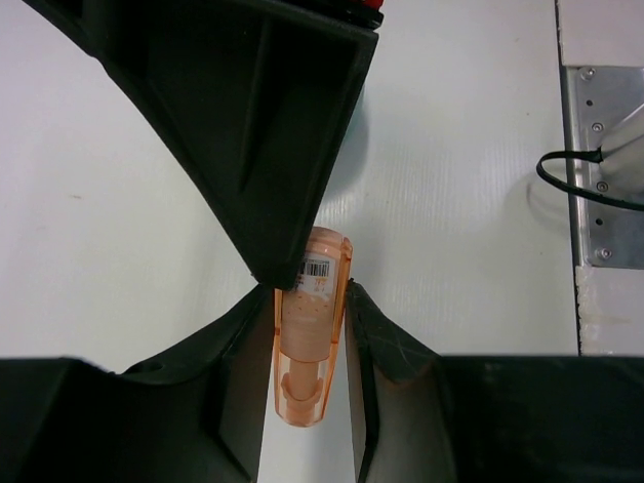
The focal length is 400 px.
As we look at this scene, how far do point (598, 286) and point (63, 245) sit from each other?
50.0 centimetres

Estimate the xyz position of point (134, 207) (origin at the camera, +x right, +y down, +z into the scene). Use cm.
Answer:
(-18.5, -3.3, 39.7)

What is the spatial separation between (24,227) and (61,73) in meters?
0.175

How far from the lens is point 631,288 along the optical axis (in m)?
0.345

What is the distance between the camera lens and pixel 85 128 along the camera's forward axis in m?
0.421

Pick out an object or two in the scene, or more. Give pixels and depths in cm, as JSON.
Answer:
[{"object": "orange stick", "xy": [306, 357], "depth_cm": 14.7}]

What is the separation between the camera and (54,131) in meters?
0.423

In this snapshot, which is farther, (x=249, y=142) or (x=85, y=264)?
(x=85, y=264)

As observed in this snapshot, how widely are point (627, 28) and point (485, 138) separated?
19.0cm

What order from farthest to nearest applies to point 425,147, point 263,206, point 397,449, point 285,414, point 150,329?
point 425,147 → point 150,329 → point 285,414 → point 263,206 → point 397,449

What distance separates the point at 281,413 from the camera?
0.160m

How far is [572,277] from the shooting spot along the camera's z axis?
355 millimetres

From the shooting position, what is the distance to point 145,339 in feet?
1.202

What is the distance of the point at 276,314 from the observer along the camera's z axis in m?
0.143

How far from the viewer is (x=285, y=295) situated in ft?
0.460

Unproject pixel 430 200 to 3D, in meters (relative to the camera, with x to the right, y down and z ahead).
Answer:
(0.103, -0.039, 0.380)

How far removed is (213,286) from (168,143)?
28.2cm

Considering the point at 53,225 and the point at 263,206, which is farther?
the point at 53,225
